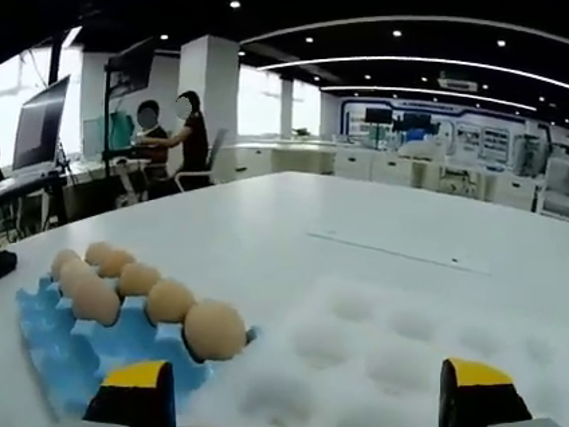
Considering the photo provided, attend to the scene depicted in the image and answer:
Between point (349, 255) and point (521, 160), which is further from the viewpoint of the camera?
point (521, 160)

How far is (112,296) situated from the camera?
18.0cm

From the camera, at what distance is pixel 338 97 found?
613.4 cm

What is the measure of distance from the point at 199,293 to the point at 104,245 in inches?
4.83

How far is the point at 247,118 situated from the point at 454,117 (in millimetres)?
4533

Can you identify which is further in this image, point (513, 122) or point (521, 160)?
point (513, 122)

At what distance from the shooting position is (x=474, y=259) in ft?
1.163

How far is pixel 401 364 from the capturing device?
14.3cm

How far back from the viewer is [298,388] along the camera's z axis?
0.131m

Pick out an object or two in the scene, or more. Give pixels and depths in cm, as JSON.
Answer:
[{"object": "white foam tray", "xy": [409, 369], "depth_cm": 13.8}]

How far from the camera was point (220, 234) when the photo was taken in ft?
1.492

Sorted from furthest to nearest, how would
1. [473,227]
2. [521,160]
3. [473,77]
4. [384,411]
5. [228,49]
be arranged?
1. [473,77]
2. [228,49]
3. [521,160]
4. [473,227]
5. [384,411]

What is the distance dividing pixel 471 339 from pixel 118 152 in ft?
6.223

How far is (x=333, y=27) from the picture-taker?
3.866 metres

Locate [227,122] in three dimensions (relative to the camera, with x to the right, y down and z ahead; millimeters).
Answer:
(-977, -1537, 4576)

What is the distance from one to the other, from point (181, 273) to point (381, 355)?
0.829 ft

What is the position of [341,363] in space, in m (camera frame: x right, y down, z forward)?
(0.033, 0.089, 0.149)

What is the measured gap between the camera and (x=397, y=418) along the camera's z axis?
0.105 m
